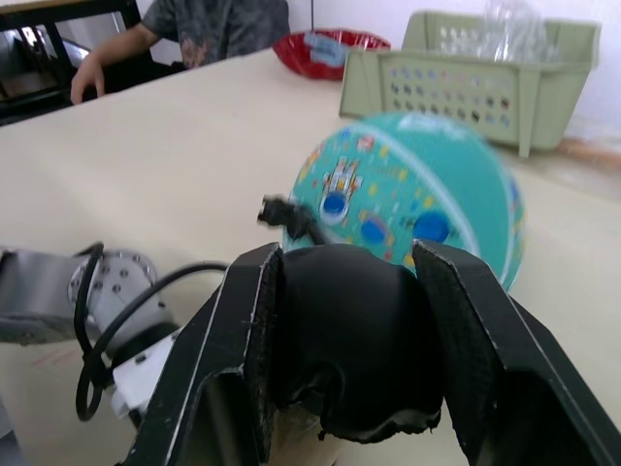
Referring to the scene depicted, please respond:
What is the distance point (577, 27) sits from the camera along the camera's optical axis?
0.572 metres

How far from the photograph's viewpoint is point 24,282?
26.2 cm

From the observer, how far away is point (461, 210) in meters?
0.216

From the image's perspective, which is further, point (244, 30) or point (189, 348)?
point (244, 30)

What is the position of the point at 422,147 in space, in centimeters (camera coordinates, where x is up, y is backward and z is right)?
(5.1, -23.3, 7.0)

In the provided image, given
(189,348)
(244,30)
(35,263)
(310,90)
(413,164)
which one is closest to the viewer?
(189,348)

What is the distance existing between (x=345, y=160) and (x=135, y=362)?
0.173 metres

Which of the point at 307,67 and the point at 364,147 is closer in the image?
the point at 364,147

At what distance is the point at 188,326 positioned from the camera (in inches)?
2.52

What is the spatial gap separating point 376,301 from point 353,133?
0.203 m

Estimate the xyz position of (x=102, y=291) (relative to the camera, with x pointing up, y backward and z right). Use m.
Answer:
(-0.043, -0.261, -0.143)

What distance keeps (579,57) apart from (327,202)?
0.514 m

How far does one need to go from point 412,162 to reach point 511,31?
1.409 ft

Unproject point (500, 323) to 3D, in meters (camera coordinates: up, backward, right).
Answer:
(-0.015, -0.060, 0.031)

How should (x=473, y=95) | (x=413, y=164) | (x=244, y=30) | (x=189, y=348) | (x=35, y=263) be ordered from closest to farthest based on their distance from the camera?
(x=189, y=348) → (x=413, y=164) → (x=35, y=263) → (x=473, y=95) → (x=244, y=30)

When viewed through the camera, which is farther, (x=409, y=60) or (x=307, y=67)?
(x=307, y=67)

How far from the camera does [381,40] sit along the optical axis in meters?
0.794

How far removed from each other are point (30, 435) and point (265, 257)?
0.986ft

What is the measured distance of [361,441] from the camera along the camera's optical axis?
70mm

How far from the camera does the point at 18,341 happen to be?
27.2cm

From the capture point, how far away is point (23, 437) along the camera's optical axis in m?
0.267

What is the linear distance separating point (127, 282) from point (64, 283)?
1.79 inches

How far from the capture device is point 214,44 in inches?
46.16
